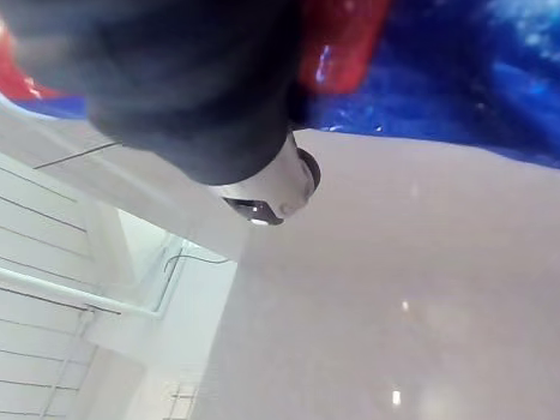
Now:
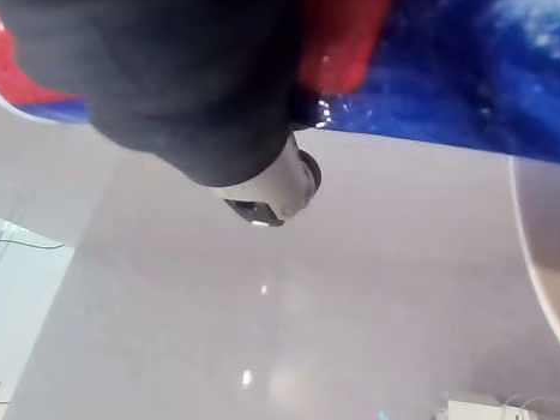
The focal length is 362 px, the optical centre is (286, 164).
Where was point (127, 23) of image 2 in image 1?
on the gripper
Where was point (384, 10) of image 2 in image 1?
on the gripper
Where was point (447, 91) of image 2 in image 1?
on the gripper
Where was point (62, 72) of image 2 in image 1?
on the gripper
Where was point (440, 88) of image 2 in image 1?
on the gripper
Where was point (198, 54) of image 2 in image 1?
on the gripper
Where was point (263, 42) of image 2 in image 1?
on the gripper
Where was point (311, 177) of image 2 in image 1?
on the gripper
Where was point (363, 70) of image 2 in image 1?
on the gripper
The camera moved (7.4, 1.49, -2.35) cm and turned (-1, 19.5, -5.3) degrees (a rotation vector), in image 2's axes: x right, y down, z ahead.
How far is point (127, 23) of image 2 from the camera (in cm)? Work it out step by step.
In image 1: it moves with the camera, so can't triangulate
Depth by eye ≈ 5.4 cm
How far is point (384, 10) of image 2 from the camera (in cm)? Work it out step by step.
In image 1: it moves with the camera, so can't triangulate
Depth by eye ≈ 7.1 cm
